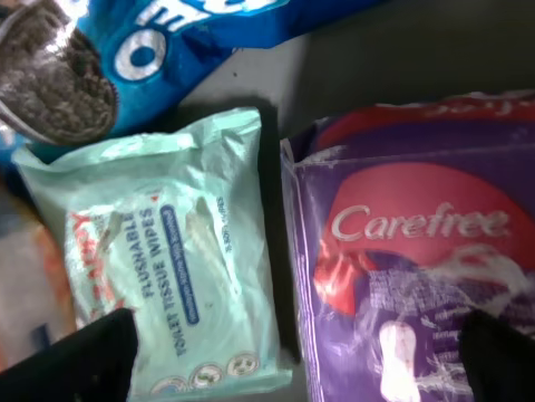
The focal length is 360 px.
Looking down the gripper's axis, how far ahead of the tips is the Oreo pack located at (78, 68), in millimeters? No need to be exact. Leave out the unit.
=> 38
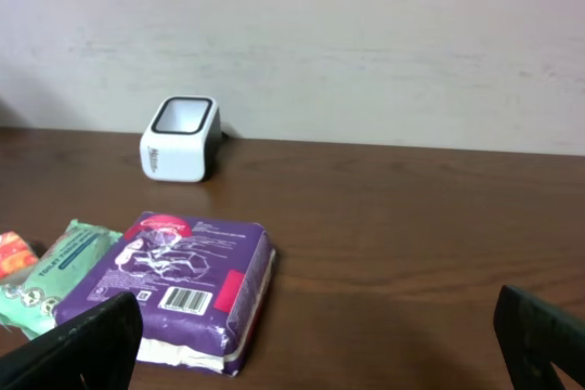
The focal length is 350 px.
Looking down the gripper's axis, how far ahead of the tips is the purple pack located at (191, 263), in millimeters? No need to be exact. Leave out the unit.
=> 144
